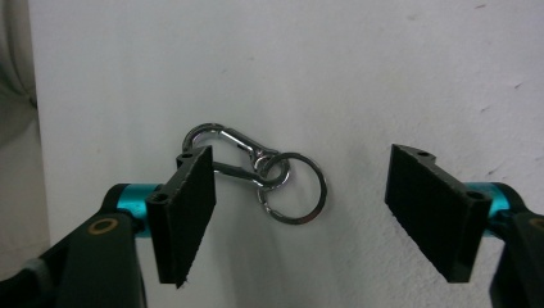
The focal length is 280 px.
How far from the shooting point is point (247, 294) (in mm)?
115

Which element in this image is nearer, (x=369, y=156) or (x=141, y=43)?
(x=369, y=156)

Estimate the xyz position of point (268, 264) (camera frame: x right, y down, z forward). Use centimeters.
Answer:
(-0.1, 4.7, 11.7)

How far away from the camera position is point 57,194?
0.132 metres

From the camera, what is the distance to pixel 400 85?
129 mm

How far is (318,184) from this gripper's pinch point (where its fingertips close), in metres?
0.017

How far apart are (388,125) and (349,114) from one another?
0.058 ft

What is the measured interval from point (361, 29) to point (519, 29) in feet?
0.239

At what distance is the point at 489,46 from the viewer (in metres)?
0.130

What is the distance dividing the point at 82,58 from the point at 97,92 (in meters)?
0.023

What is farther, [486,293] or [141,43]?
[141,43]

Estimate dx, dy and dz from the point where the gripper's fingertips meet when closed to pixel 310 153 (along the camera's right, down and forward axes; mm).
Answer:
(9, -7, 13)

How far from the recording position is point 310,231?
4.67 inches

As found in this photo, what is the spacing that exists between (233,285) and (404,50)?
0.434ft

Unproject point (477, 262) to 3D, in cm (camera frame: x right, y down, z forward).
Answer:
(7.6, 4.0, 10.2)

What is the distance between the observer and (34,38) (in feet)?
0.496

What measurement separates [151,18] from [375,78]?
0.119m

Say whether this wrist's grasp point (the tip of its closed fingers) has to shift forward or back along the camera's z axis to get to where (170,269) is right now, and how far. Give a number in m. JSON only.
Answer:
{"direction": "back", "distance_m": 0.047}

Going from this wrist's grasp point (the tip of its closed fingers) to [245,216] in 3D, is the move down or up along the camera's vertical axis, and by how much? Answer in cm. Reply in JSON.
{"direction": "down", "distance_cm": 2.1}

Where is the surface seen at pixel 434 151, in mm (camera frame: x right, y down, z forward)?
(71, -1, 121)

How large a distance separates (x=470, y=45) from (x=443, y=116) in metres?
0.039

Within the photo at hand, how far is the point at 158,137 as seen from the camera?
13.3cm

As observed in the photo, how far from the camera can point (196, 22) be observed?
0.474 ft

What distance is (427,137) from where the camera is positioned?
123 mm

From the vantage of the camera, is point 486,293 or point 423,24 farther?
point 423,24
